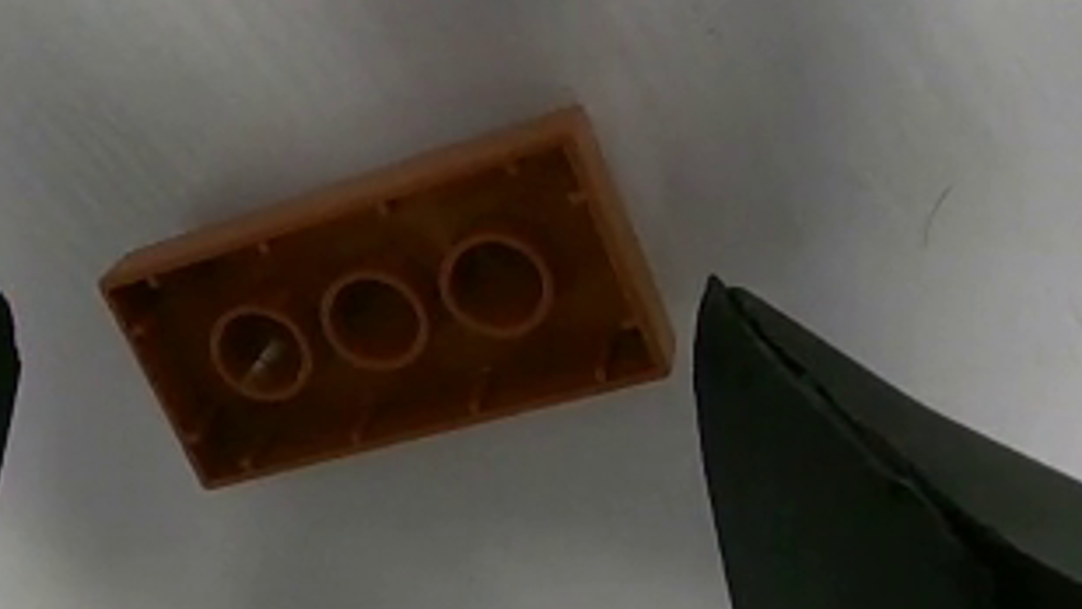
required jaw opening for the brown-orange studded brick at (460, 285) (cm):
3.2
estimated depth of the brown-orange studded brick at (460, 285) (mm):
162
